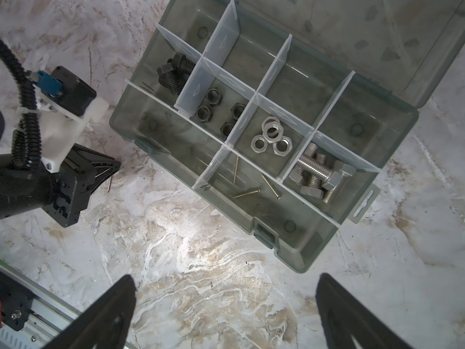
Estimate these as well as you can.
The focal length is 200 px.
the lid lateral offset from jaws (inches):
right: 8.1
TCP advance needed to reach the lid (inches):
8.3
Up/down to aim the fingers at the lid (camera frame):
up
